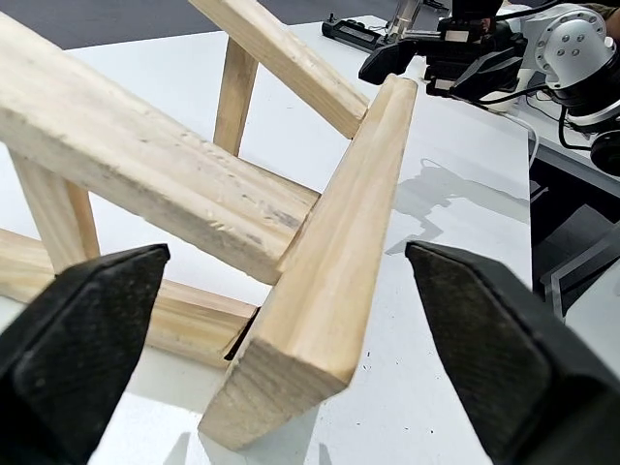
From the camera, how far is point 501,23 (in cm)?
27.9

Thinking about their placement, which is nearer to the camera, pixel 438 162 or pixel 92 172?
pixel 92 172

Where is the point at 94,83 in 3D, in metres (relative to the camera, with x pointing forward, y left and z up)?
(0.104, 0.075, 0.056)

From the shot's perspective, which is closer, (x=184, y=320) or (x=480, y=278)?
(x=480, y=278)

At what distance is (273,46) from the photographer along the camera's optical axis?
18.6 cm

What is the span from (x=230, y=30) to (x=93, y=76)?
119 millimetres

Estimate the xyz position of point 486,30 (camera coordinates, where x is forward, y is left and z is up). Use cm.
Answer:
(27.2, -16.9, 19.8)

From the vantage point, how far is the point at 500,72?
28.8 cm

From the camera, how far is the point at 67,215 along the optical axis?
131 millimetres

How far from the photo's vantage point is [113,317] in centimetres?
7.3

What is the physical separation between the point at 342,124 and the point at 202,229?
0.15m

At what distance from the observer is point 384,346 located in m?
0.23

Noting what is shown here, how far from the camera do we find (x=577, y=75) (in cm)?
30.3

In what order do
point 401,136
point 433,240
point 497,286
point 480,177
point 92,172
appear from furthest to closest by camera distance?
point 480,177
point 433,240
point 401,136
point 92,172
point 497,286

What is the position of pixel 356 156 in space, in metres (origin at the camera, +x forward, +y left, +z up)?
(0.139, -0.024, 0.041)

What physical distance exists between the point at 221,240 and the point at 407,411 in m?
0.18

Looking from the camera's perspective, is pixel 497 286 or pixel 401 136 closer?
pixel 497 286

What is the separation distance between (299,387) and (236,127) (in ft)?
0.76

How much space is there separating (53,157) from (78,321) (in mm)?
56

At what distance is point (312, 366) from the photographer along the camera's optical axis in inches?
2.40

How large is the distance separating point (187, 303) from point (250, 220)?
118mm

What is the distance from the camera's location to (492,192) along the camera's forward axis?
0.44 meters

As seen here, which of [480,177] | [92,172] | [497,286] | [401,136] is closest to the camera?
[497,286]
